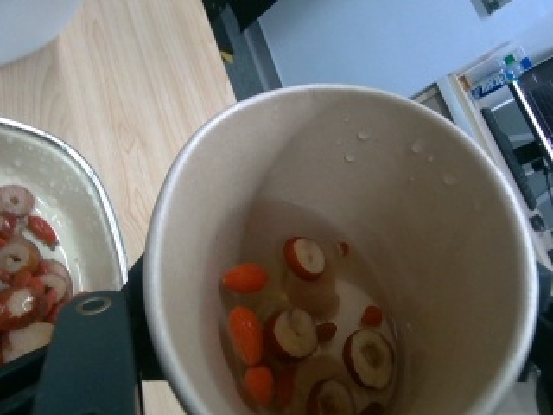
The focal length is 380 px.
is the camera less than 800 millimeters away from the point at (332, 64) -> no
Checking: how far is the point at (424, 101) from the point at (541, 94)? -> roughly 55.3 centimeters
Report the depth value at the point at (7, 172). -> roughly 18.3 centimeters
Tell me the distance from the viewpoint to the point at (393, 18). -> roughly 138.1 centimeters
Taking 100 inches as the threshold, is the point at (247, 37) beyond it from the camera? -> no
